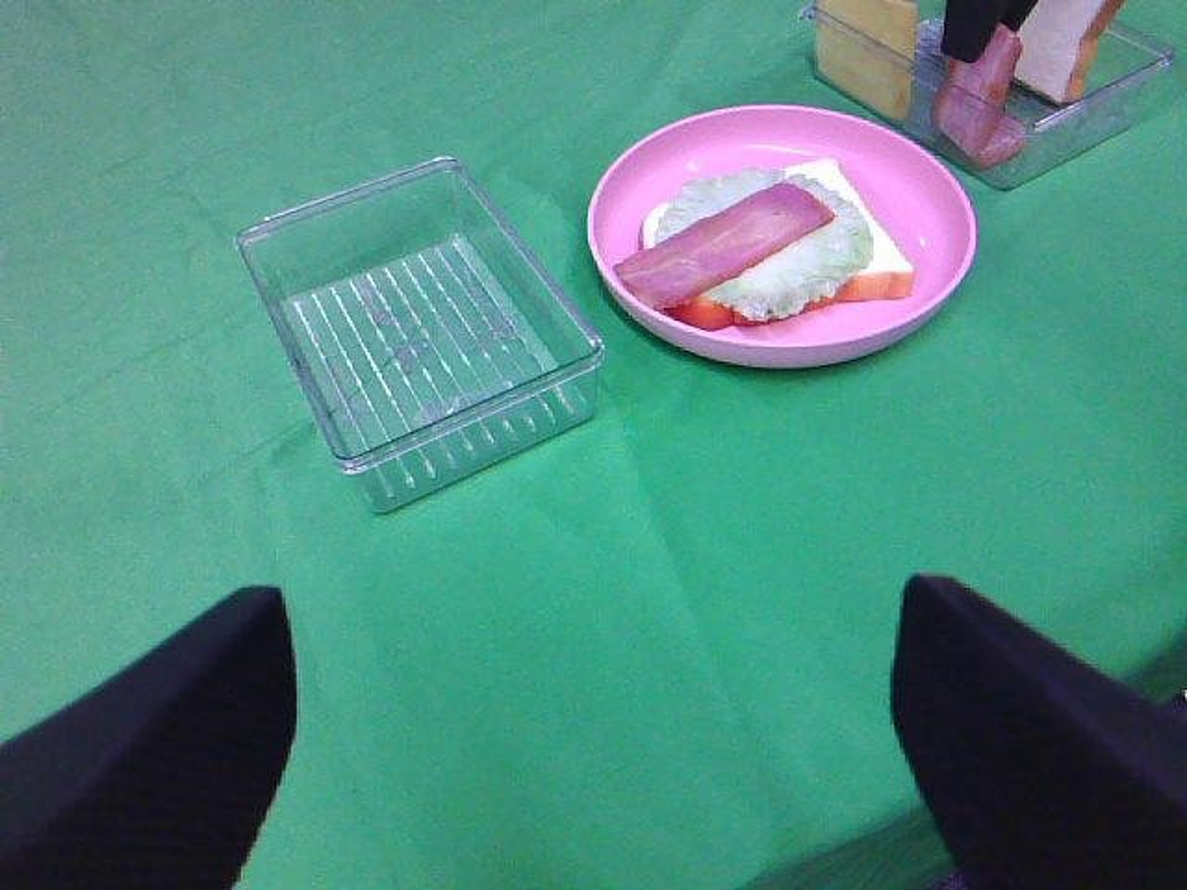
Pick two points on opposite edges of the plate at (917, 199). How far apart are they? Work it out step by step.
True span ≈ 20.8 cm
Opposite edges: (588, 236), (976, 236)
Apparent span = 976 − 588 = 388 px
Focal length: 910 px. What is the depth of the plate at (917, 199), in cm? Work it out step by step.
Depth = focal length × true span ÷ apparent span = 910 × 20.8 ÷ 388 = 48.8 cm
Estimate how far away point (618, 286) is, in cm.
47.9
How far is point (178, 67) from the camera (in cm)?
72.4
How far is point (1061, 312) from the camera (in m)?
0.493
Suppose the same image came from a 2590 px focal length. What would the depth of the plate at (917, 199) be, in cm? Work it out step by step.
Depth = focal length × true span ÷ apparent span = 2590 × 20.8 ÷ 388 = 138.8 cm
